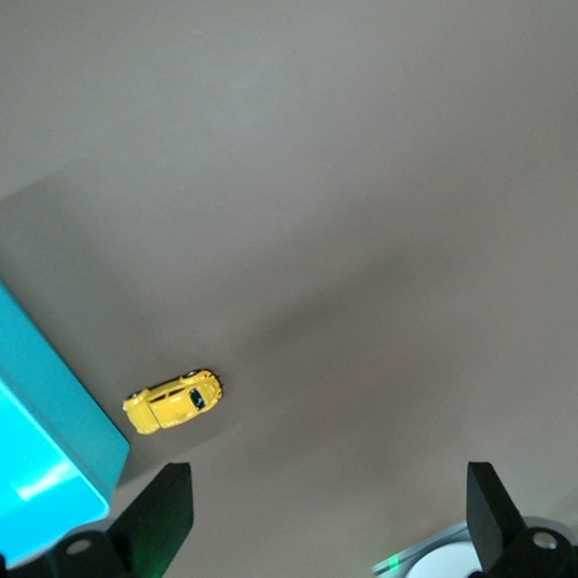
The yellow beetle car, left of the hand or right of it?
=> left
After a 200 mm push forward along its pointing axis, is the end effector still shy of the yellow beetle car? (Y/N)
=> Y
